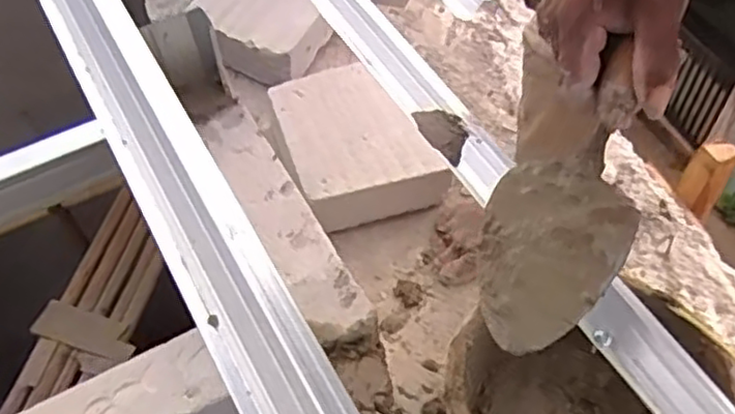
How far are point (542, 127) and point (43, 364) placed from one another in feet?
8.020

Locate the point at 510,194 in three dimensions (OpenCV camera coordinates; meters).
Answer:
(0.084, -0.008, 0.417)

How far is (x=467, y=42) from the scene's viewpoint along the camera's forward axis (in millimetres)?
1193

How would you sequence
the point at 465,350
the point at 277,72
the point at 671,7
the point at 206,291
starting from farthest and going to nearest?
the point at 277,72 > the point at 465,350 > the point at 671,7 > the point at 206,291

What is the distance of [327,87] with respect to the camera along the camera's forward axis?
1.050 m

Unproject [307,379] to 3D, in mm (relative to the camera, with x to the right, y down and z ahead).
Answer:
(-25, 72, 300)

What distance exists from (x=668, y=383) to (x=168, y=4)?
1.103 metres

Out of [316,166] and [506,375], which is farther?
[316,166]

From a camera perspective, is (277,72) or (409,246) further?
(277,72)

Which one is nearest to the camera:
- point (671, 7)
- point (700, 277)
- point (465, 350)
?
point (671, 7)

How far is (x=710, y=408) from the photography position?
423mm

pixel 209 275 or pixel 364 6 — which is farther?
pixel 364 6

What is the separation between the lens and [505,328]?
0.364m

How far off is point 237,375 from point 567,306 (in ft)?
0.563

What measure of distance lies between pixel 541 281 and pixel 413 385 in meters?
0.510

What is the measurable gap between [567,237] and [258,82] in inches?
30.49

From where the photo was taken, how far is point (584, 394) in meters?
0.761

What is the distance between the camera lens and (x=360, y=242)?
3.224 ft

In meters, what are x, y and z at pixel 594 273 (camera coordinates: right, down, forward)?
(0.123, 0.036, 0.385)

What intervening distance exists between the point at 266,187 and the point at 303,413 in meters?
0.473

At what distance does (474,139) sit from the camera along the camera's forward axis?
53.4 cm

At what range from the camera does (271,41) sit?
1.099 metres

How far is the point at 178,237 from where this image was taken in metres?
0.354
